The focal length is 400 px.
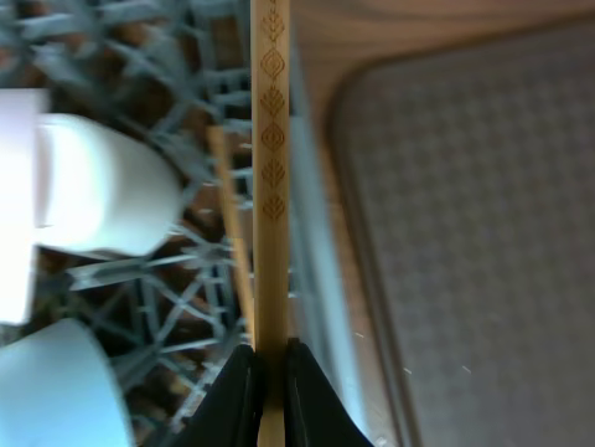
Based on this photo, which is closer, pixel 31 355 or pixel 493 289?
pixel 31 355

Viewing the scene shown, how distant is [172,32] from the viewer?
0.260m

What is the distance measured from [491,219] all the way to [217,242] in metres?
0.186

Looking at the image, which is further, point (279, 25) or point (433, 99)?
point (433, 99)

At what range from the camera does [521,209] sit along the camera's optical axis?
28.6cm

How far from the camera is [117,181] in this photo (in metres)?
0.168

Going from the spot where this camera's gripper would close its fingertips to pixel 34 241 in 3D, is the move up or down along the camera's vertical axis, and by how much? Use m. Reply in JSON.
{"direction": "up", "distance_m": 0.027}

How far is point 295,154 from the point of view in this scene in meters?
0.178

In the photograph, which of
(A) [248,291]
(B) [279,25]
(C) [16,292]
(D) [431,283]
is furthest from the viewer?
(D) [431,283]

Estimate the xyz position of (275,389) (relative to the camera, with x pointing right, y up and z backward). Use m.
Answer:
(-0.005, -0.034, -0.083)

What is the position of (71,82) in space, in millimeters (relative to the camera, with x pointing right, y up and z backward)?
(-117, 72, -197)

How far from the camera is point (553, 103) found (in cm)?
29.3

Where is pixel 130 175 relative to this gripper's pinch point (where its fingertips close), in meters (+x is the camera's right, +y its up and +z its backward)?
(-0.067, 0.056, -0.083)

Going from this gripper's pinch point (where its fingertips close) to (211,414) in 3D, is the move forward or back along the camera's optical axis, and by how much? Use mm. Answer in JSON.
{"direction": "back", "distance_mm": 32}

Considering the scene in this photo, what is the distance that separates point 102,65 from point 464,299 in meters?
0.291

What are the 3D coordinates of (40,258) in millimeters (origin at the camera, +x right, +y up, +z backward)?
(-157, -22, -233)

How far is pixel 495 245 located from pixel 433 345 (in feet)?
0.262

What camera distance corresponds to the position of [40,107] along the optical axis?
161 mm

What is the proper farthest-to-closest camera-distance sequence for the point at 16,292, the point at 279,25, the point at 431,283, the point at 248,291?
the point at 431,283 → the point at 248,291 → the point at 16,292 → the point at 279,25

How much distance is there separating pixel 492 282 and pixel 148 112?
0.259 m

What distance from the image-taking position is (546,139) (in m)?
0.291

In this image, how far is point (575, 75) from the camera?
0.968 ft

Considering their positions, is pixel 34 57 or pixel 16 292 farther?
pixel 34 57

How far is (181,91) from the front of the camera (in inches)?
10.12

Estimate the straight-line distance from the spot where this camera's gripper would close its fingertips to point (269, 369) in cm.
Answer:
1.2

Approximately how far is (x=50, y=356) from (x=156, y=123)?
0.517ft

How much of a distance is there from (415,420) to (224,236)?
17.4cm
